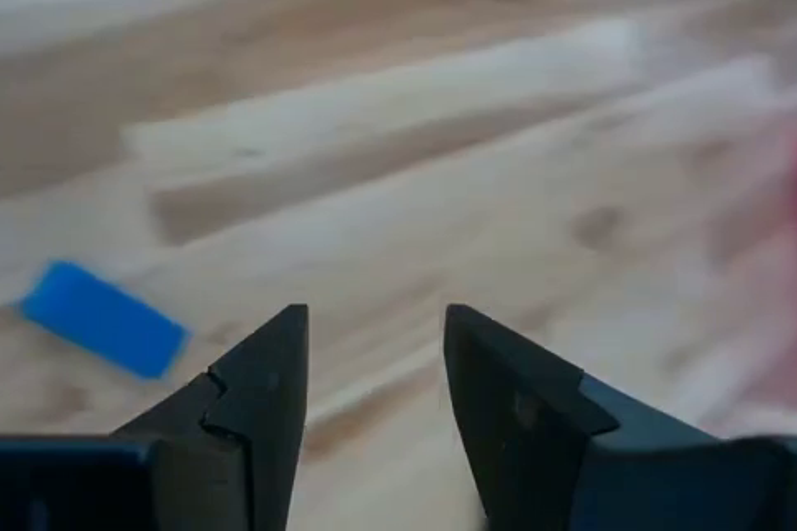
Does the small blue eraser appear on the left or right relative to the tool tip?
left

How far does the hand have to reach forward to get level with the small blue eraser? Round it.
6 centimeters

